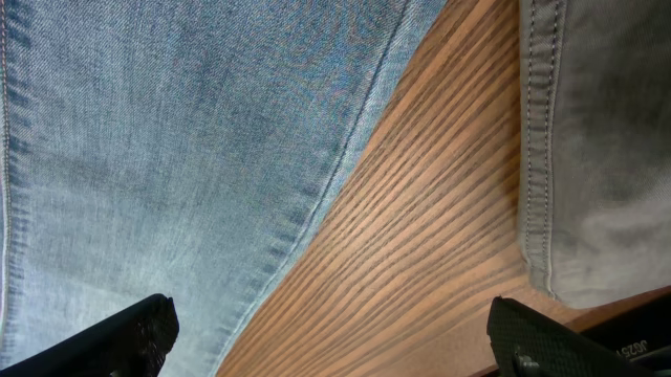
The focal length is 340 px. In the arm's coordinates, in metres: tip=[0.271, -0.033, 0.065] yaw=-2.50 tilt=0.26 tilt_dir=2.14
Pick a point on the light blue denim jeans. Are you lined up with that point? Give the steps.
Light blue denim jeans: pixel (192, 108)
Going straight down, the gripper lands at: (336, 155)
Offset right in the picture ≈ -0.060 m
Offset up in the picture ≈ 0.023 m
Picture right, in the arm's axes = (cos(yaw), sin(yaw)) = (cos(-2.50), sin(-2.50)) = (-0.801, -0.598)
Picture up, in the arm's axes = (-sin(yaw), cos(yaw)) = (0.598, -0.801)
Move = offset right × picture right + offset up × picture up = -0.060 × (-0.801, -0.598) + 0.023 × (0.598, -0.801) = (0.062, 0.017) m
Goal = tip + move = (0.271, -0.033) + (0.062, 0.017) = (0.333, -0.016) m
Length of the move = √(0.062² + 0.017²) = 0.064 m
Lined up (within 0.02 m)? 0.064 ≥ 0.02, so no
